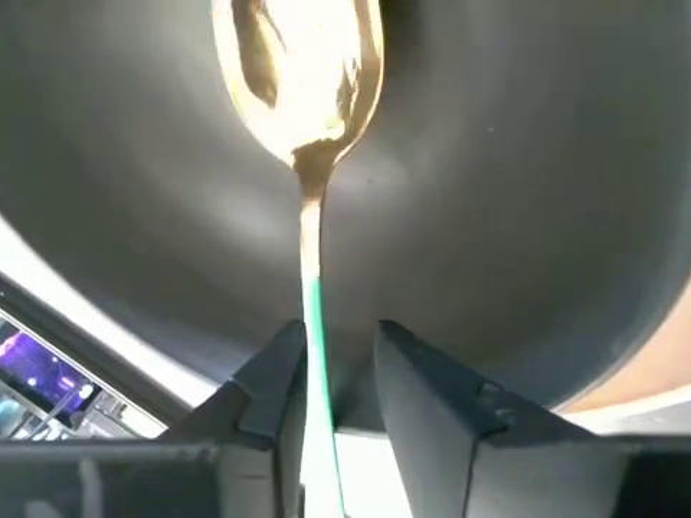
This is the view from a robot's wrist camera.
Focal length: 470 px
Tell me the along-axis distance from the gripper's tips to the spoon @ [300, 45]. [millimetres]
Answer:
About 13 millimetres.
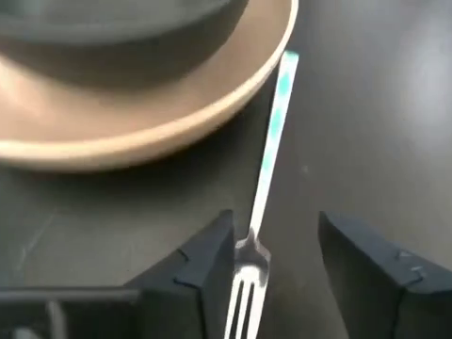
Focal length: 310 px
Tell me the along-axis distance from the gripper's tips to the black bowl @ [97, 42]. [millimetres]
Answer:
About 17 millimetres.
